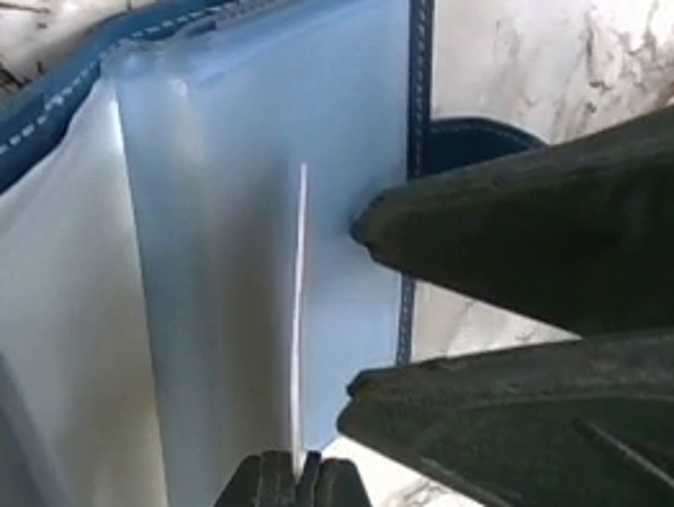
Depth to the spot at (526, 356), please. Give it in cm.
15.1
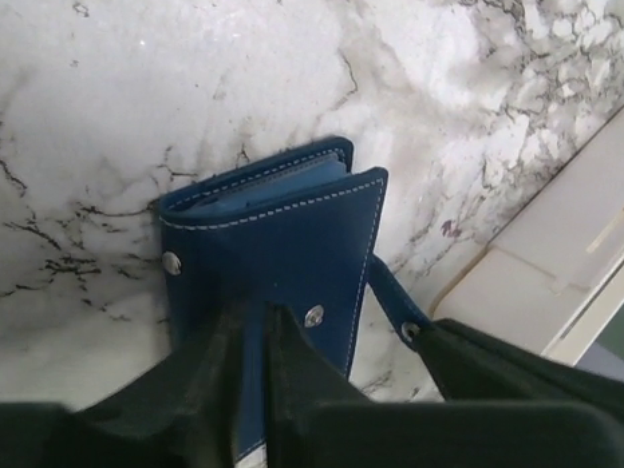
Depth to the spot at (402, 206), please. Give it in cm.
23.1
